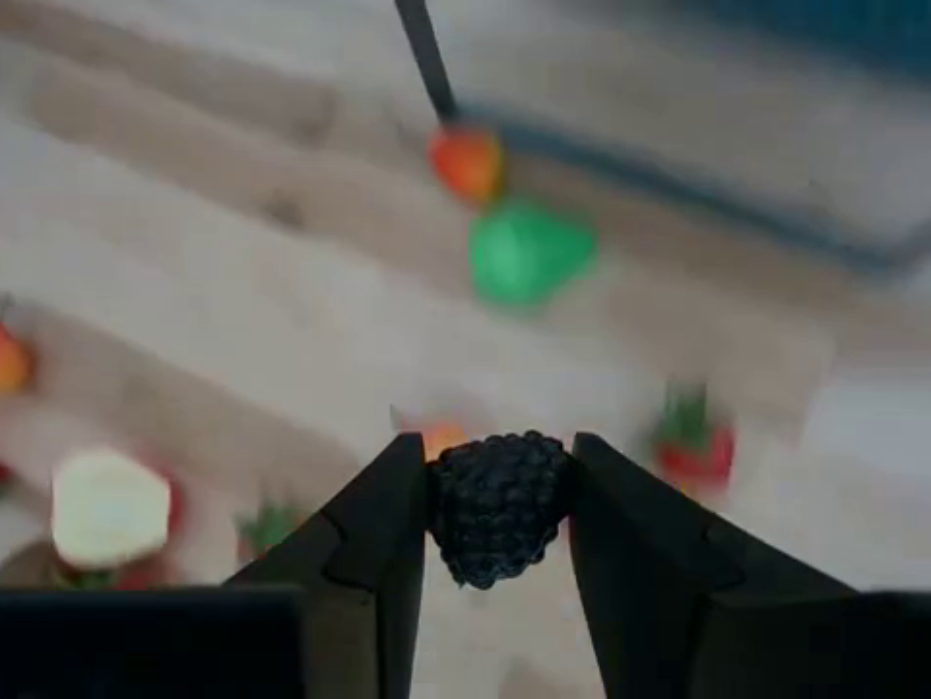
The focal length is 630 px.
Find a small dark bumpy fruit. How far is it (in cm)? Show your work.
Position in the image: (503, 476)
Opposite edges: (492, 437), (513, 575)
Apparent span = √((513 − 492)² + (575 − 437)²) = 140 px
Actual span ≈ 2.2 cm
Depth = focal length × actual span ÷ apparent span = 630 × 2.2 ÷ 140 = 9.9 cm
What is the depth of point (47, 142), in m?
0.363
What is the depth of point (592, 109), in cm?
30.3
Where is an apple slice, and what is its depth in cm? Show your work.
Position in the image: (115, 503)
Opposite edges: (53, 509), (173, 509)
Apparent span = 173 − 53 = 120 px
Actual span ≈ 5.5 cm
Depth = focal length × actual span ÷ apparent span = 630 × 5.5 ÷ 120 = 28.9 cm
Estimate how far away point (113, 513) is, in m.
0.298
